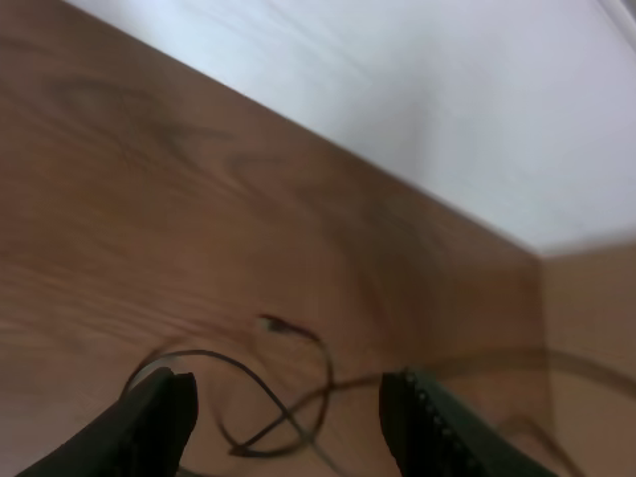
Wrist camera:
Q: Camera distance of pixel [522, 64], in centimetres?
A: 49.8 centimetres
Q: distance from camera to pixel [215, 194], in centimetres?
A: 50.9 centimetres
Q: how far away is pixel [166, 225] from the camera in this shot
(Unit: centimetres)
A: 46.0 centimetres
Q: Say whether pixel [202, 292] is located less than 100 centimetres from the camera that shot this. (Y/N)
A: Y
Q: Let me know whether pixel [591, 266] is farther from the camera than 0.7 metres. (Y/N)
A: Y
